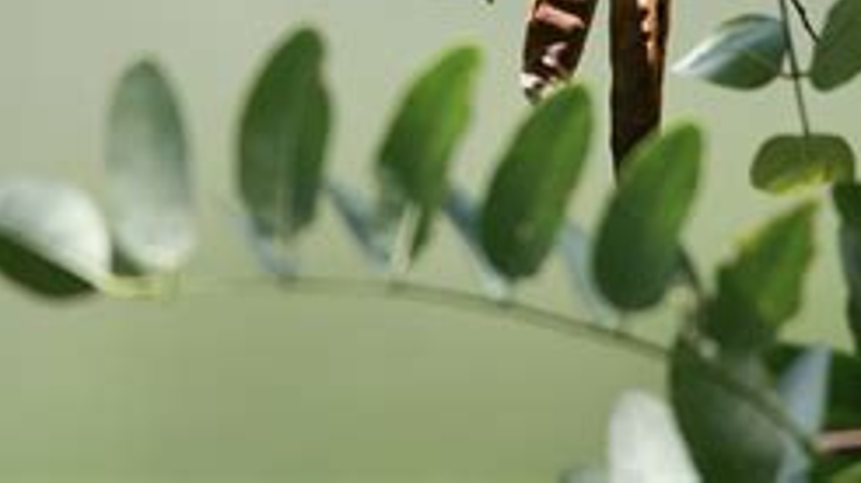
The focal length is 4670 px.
the green leaf near x=285, y=138 size along longest axis (millimetres): 37
width across the green leaf near x=285, y=138 (millimetres): 15
the green leaf near x=285, y=138 depth (from camera) (millimetres): 839
